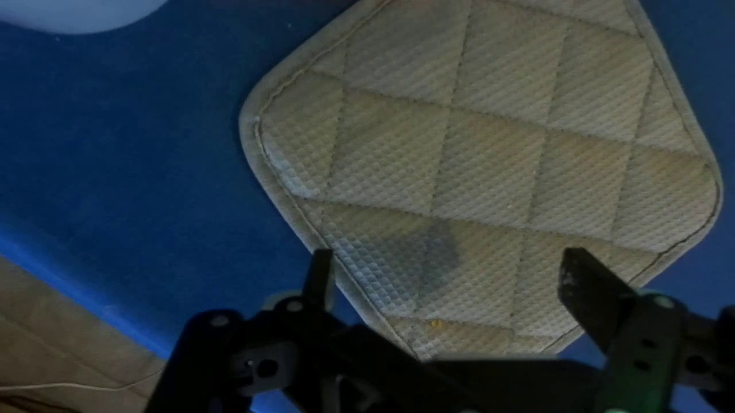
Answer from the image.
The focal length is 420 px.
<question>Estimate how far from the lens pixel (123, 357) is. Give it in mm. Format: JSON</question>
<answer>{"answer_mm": 1112}</answer>
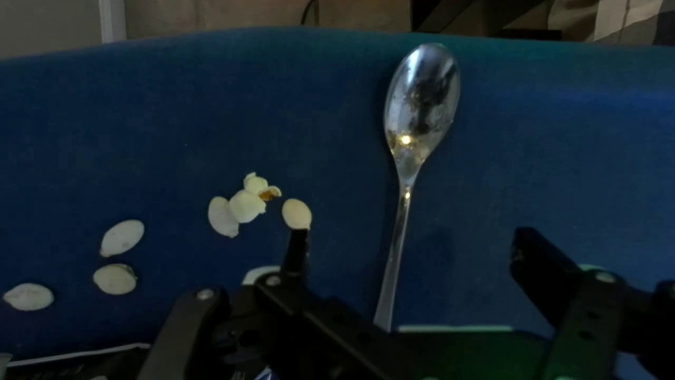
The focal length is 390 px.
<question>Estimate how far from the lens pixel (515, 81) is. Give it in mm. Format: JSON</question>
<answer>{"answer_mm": 182}</answer>
